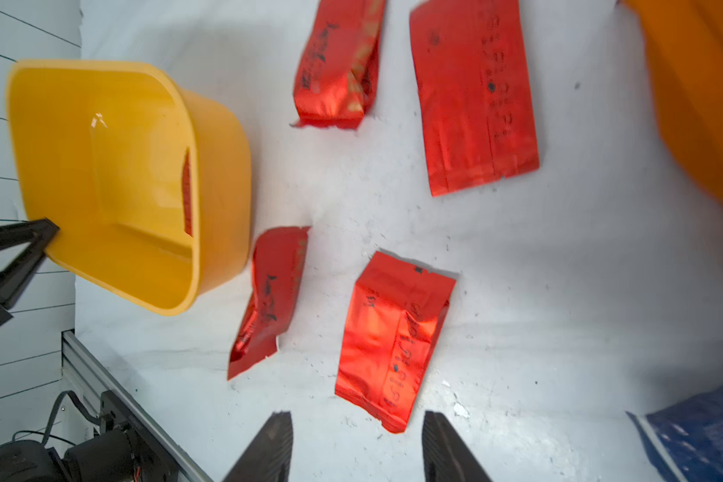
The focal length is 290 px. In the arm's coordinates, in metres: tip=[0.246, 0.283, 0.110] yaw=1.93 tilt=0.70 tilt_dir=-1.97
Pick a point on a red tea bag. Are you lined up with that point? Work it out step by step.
Red tea bag: pixel (398, 311)
Going straight down, the gripper lands at: (443, 353)
Offset right in the picture ≈ -0.021 m
Offset up in the picture ≈ 0.025 m
Picture right, in the arm's axes = (cos(yaw), sin(yaw)) = (cos(1.93), sin(1.93)) = (-0.352, 0.936)
Picture up, in the arm's axes = (-sin(yaw), cos(yaw)) = (-0.936, -0.352)
Move = offset right × picture right + offset up × picture up = -0.021 × (-0.352, 0.936) + 0.025 × (-0.936, -0.352) = (-0.016, -0.028) m
Goal = tip + move = (0.246, 0.283) + (-0.016, -0.028) = (0.230, 0.255) m
Length of the move = √((-0.016)² + (-0.028)²) = 0.032 m
Lined up (within 0.02 m)? 0.032 ≥ 0.02, so no
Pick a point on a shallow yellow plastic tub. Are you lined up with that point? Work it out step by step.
Shallow yellow plastic tub: pixel (107, 128)
Going straight down, the gripper lands at: (443, 353)
Offset right in the picture ≈ -0.337 m
Offset up in the picture ≈ 0.180 m
Picture right, in the arm's axes = (cos(yaw), sin(yaw)) = (cos(1.93), sin(1.93)) = (-0.352, 0.936)
Picture up, in the arm's axes = (-sin(yaw), cos(yaw)) = (-0.936, -0.352)
Move = offset right × picture right + offset up × picture up = -0.337 × (-0.352, 0.936) + 0.180 × (-0.936, -0.352) = (-0.050, -0.379) m
Goal = tip + move = (0.246, 0.283) + (-0.050, -0.379) = (0.196, -0.096) m
Length of the move = √((-0.050)² + (-0.379)²) = 0.382 m
Lined up (within 0.02 m)? 0.382 ≥ 0.02, so no
